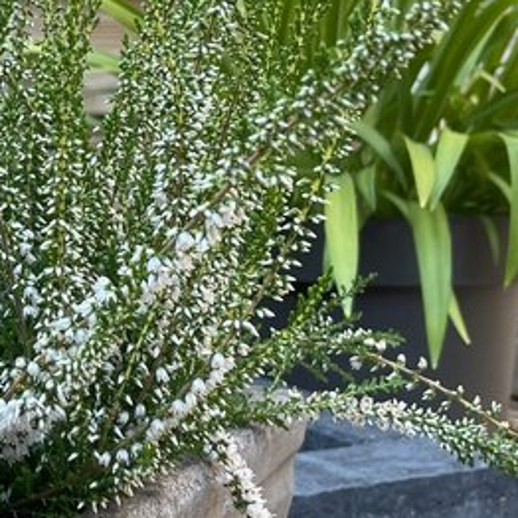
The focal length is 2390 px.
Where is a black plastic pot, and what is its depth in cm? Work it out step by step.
Position in the image: (471, 295)
Opposite edges: (319, 240), (515, 354)
Size in pixels = √((515 - 319)² + (354 - 240)²) = 227 px
Physical size ≈ 14.2 cm
Distance = focal length × physical size / size in pixels = 2390 × 14.2 / 227 = 149.5 cm
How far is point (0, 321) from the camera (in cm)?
89.0
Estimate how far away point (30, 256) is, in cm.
88.2
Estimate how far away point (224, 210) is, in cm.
85.0
